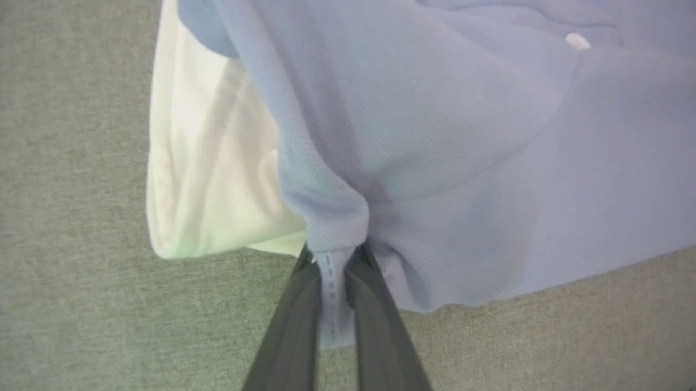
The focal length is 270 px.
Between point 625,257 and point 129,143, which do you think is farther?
point 625,257

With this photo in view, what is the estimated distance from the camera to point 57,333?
9.7 cm

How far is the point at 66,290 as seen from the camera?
98 mm

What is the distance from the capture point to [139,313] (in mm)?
100

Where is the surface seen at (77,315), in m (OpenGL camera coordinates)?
(-0.103, -0.049, -0.098)

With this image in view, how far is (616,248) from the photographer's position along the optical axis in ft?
0.407

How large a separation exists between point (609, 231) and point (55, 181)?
24.4 cm

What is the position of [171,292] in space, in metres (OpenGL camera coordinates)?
(-0.067, -0.040, -0.101)

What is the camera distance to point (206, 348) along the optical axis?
0.103 meters

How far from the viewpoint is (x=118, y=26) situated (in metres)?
0.108

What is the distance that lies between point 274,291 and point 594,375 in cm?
16.7

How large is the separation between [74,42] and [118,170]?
60 millimetres

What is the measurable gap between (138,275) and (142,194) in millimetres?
31

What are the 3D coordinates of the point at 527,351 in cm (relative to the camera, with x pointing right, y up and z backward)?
(8.6, -7.7, -12.2)

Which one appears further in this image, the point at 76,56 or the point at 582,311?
the point at 582,311

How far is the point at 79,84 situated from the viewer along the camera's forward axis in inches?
4.07

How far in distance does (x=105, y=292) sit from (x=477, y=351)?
15.7 centimetres

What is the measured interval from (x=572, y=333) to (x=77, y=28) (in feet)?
0.869

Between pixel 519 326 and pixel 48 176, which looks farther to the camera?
pixel 519 326

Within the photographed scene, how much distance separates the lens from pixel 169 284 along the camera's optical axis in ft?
0.333

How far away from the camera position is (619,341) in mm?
130
